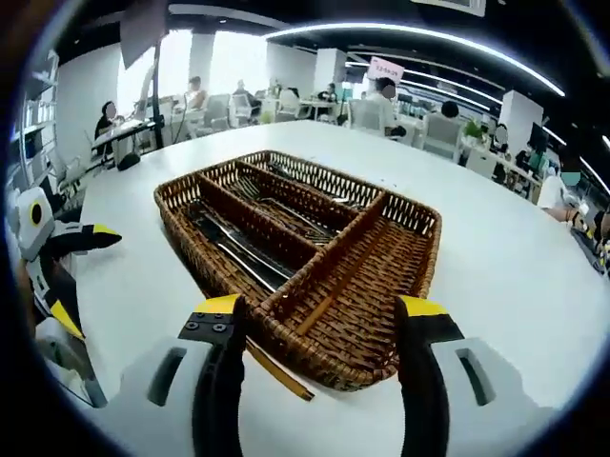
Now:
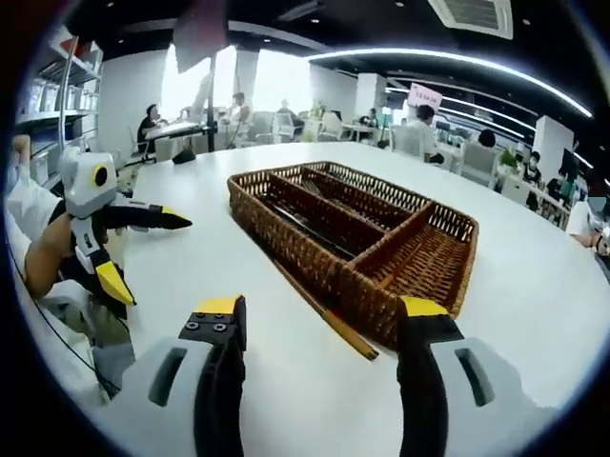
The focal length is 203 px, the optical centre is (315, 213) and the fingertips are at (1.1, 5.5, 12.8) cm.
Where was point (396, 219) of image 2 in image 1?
[340, 219]
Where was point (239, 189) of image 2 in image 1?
[163, 204]
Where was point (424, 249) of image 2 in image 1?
[375, 253]
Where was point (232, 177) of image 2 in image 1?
[158, 188]
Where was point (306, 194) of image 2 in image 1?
[233, 200]
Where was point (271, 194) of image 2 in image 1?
[201, 201]
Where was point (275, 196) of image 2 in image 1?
[205, 204]
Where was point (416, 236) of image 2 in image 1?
[366, 236]
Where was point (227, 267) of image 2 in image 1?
[156, 295]
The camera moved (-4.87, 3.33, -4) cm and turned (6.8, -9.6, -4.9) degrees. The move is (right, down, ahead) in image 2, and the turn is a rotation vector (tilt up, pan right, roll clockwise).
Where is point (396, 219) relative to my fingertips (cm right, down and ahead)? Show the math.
In image 1: (340, 219)
Lens distortion: small
Corrected for the turn = (340, 219) rotated by (-6.8, 9.6, 4.9) degrees = (374, 248)
Parallax in y = 248 - 219 = 29 px
Pixels from centre = 248 - 213 = 35 px
Depth = (focal length · move down - pixels from centre · move ahead) / parallax = (203 · 3.33 - 35 · (-4)) / 29 = (675.99 - (-140)) / 29 = 815.99 / 29 = 28.1 cm
Right of the camera ≈ 11.9 cm
Down from the camera ≈ 0.9 cm
Offset = (right, down, depth) - fingertips = (11.9, 0.9, 28.1) - (1.1, 5.5, 12.8) = (10.8, -4.6, 15.3) cm
Between the fingers? no
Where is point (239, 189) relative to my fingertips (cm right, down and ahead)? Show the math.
In image 1: (163, 204)
Lens distortion: too large to triangulate
Estimated depth ≈ 26.9 cm
Right of the camera ≈ -10.7 cm
Down from the camera ≈ -3.3 cm
Offset = (right, down, depth) - fingertips = (-10.7, -3.3, 26.9) - (1.1, 5.5, 12.8) = (-11.8, -8.8, 14.1) cm
Between the fingers? no
